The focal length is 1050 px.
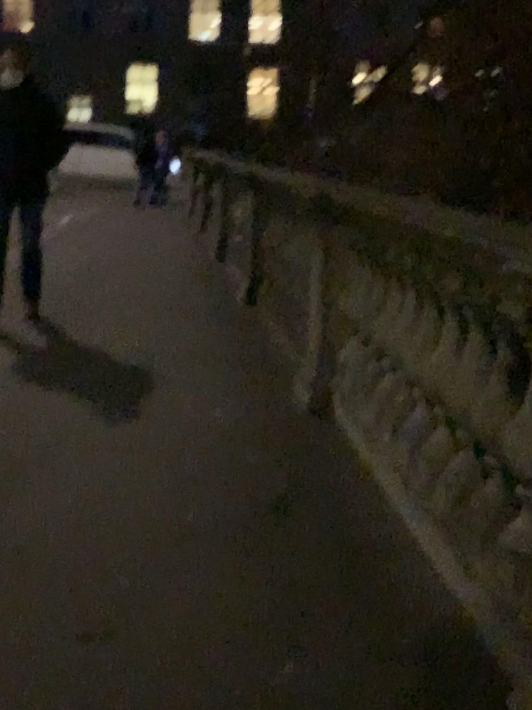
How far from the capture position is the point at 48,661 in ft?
8.87

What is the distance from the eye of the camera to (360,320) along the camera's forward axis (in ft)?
14.1

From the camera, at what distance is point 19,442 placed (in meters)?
4.55

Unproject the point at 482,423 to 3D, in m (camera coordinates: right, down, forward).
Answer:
(0.61, 0.19, 2.99)

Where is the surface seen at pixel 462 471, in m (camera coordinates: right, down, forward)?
(0.57, 0.34, 3.12)

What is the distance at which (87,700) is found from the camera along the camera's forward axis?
2529 mm

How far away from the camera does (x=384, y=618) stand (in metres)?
2.97

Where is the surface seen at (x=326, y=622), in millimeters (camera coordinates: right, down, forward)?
(163, 728, 2933)

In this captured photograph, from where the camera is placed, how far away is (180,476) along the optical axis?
13.5 feet

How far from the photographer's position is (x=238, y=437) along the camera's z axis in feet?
15.2

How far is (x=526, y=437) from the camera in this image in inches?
103

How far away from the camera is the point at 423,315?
356cm
